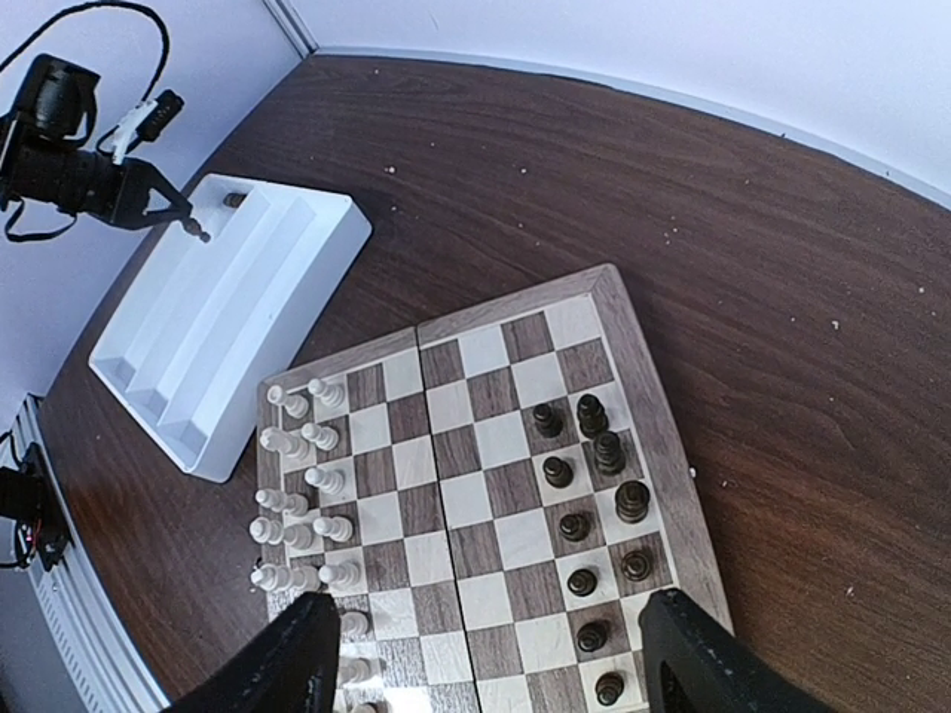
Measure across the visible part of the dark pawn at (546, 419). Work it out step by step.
True size ≈ 2.1 cm
Endpoints: (539, 404), (555, 436)
Apparent size = sqrt((555 - 539)^2 + (436 - 404)^2) = 36 px
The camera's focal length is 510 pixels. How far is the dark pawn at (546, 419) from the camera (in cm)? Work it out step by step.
Depth = focal length * true size / apparent size = 510 * 2.1 / 36 = 29.8 cm
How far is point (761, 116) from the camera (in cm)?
37.9
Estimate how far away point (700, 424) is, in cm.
29.0
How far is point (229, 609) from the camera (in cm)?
32.8
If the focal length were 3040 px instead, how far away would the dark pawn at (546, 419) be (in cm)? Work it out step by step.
Depth = focal length * true size / apparent size = 3040 * 2.1 / 36 = 177.3 cm
